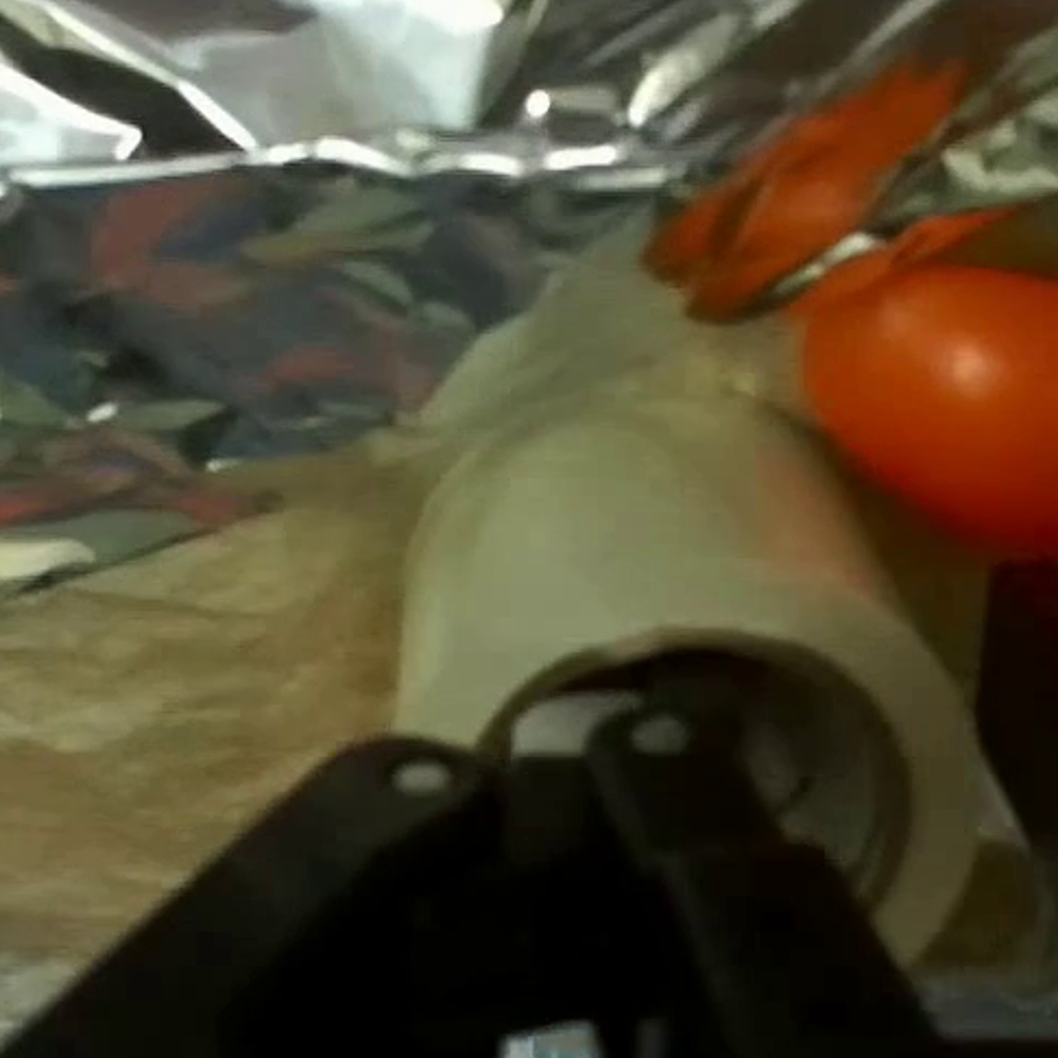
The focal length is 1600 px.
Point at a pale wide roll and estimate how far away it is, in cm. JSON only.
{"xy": [638, 546], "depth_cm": 15.7}
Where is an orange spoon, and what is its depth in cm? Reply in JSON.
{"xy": [1015, 393], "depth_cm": 17.7}
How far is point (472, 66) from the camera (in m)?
0.149
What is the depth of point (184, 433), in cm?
16.5
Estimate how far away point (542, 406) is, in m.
0.175
